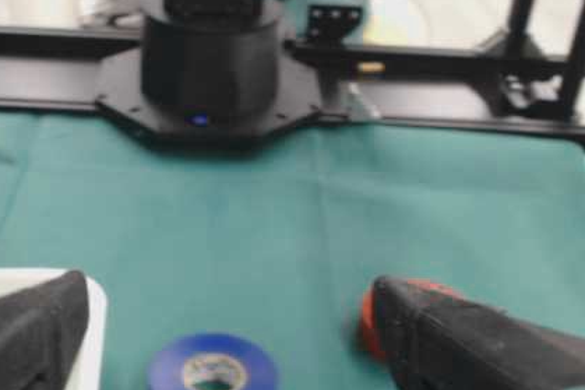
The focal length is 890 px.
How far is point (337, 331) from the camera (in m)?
0.575
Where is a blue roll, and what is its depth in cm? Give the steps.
Pixel: (211, 380)
Opposite edges: (150, 389), (275, 389)
Size in pixels = 275 − 150 = 125 px
Actual size ≈ 7.1 cm
Distance from the camera = focal length × actual size / size in pixels = 890 × 7.1 / 125 = 50.6 cm
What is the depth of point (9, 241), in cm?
64.2
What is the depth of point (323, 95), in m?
0.862
